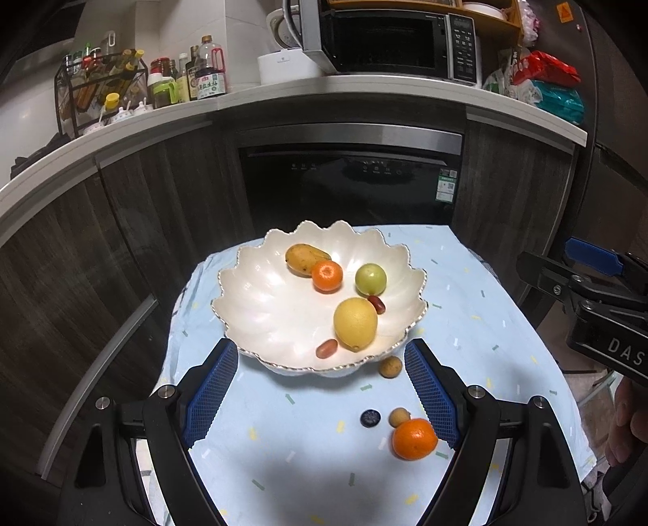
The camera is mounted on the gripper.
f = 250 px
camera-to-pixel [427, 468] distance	0.178 meters
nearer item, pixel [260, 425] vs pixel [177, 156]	pixel [260, 425]
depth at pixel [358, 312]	0.283 meters
